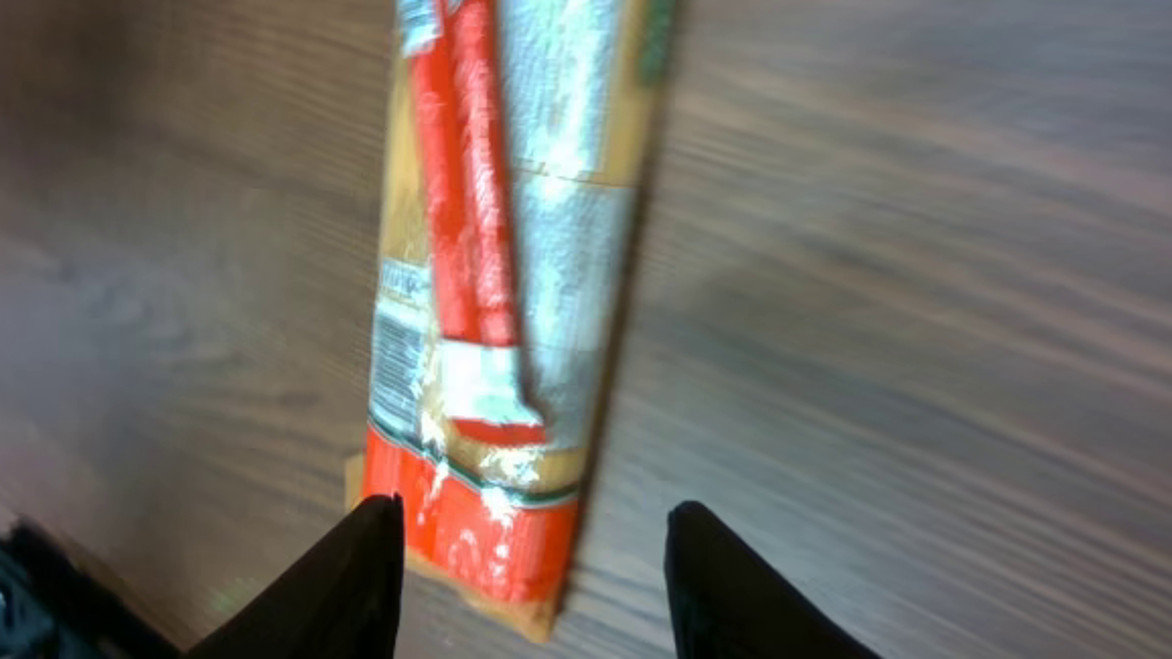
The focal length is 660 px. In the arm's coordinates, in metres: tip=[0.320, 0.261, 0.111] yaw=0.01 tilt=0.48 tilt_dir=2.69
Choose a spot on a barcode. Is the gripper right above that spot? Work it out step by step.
Barcode: pixel (398, 323)
Spot straight below the gripper: (708, 330)
Gap right in the image: about -0.095 m
Gap up in the image: about -0.003 m
Image right, in the arm's axes = (cos(yaw), sin(yaw)) = (cos(0.01), sin(0.01)) = (1.000, 0.010)
Image up, in the arm's axes = (-sin(yaw), cos(yaw)) = (-0.010, 1.000)
Move = gap right * image right + gap up * image up = -0.095 * (1.000, 0.010) + (-0.003) * (-0.010, 1.000) = (-0.095, -0.004) m
New position = tip + move = (0.320, 0.261) + (-0.095, -0.004) = (0.225, 0.257) m
Distance to move = sqrt((-0.095)^2 + (-0.004)^2) = 0.095 m
Lined up (within 0.02 m)? 0.095 >= 0.02, so no
